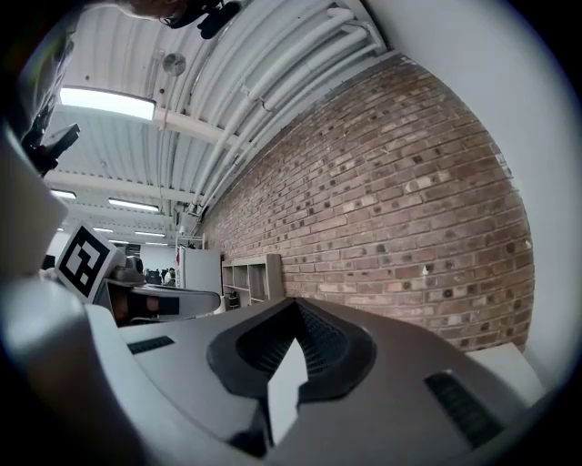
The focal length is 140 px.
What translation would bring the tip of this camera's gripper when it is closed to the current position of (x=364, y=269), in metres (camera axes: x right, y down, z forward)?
(0.335, 0.125, 0.487)

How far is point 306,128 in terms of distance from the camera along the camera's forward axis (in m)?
0.959

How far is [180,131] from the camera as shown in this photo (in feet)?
3.492

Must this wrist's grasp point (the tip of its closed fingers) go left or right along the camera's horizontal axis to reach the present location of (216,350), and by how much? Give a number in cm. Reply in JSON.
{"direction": "left", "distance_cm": 2.3}

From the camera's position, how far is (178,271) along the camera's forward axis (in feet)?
4.747

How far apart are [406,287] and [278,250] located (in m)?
0.819

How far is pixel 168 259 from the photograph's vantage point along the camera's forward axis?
14.068ft

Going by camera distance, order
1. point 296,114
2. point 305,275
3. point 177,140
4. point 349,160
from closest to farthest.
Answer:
1. point 349,160
2. point 305,275
3. point 296,114
4. point 177,140

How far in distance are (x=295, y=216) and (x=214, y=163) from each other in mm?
1339

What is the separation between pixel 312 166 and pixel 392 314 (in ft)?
3.114

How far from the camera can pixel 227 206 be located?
6.356 feet

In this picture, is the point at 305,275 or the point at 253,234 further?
the point at 253,234

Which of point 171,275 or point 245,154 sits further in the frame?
point 171,275

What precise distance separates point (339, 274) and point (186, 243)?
3271mm

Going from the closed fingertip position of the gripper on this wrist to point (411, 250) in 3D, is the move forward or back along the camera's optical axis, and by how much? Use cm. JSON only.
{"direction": "forward", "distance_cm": 35.4}

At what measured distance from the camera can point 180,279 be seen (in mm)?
1355

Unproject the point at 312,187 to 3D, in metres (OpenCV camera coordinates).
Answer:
(0.118, -0.282, 0.858)

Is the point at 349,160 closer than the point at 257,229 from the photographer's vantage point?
Yes

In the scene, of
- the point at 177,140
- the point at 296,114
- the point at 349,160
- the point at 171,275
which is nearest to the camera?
the point at 349,160

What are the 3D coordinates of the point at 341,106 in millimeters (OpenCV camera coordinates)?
(331, -872, 740)

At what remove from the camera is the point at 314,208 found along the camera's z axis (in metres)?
0.834

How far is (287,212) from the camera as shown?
99.5 cm

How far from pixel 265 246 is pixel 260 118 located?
1141 millimetres

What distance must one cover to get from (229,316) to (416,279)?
2.163ft

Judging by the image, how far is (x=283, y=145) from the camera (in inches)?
44.93

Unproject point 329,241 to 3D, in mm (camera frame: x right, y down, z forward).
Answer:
(195, 54, 739)

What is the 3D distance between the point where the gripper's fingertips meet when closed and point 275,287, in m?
0.860
